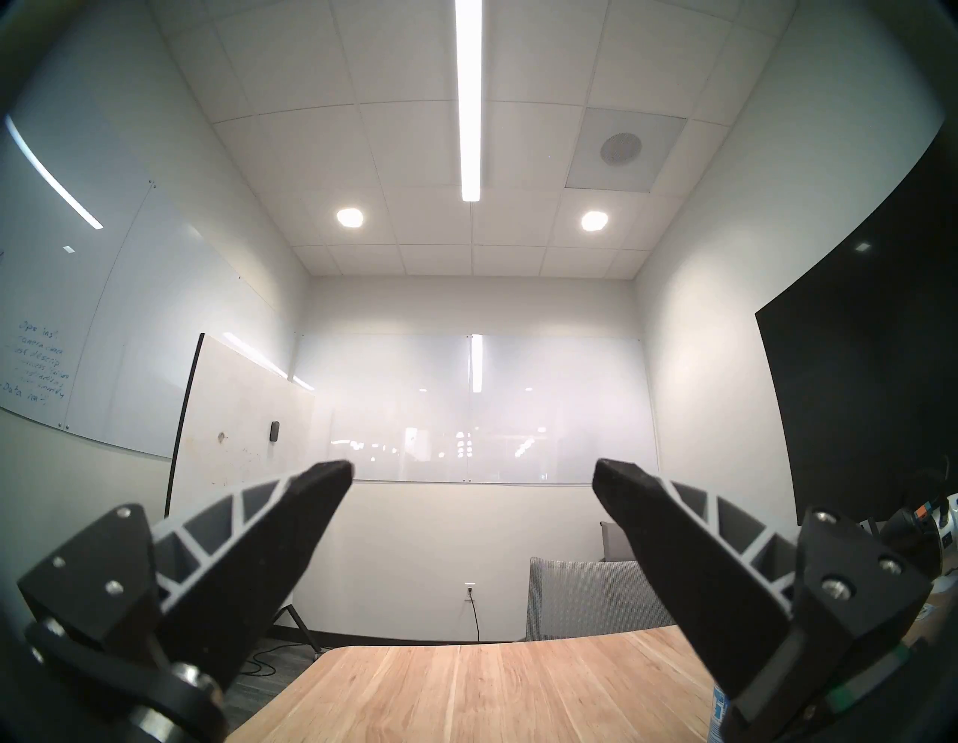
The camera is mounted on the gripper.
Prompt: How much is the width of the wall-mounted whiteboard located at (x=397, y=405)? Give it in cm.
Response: 116.4 cm

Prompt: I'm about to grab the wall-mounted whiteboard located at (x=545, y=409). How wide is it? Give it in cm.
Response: 149.2 cm

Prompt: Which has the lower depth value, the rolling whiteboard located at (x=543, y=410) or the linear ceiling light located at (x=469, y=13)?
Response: the linear ceiling light

